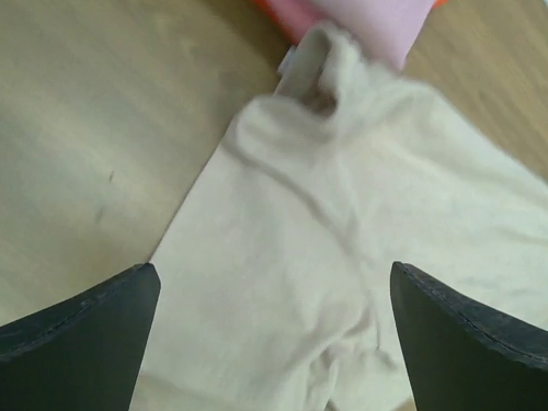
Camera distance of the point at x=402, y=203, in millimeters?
366
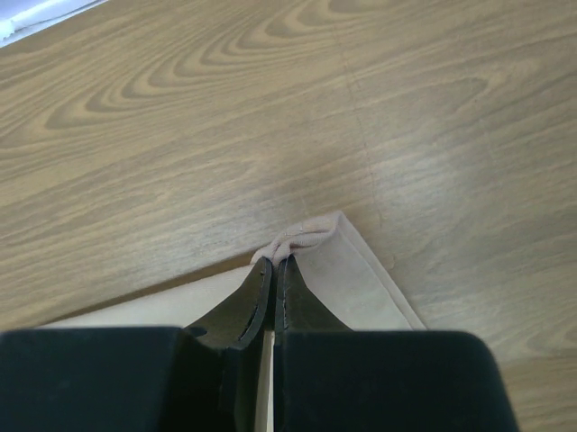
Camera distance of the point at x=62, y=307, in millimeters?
263
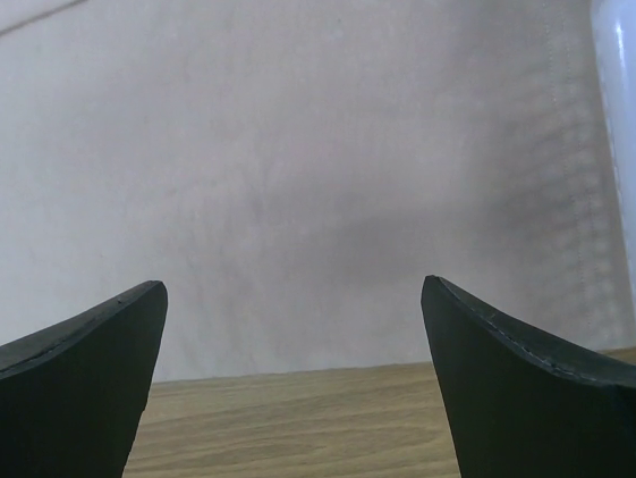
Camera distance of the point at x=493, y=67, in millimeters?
207
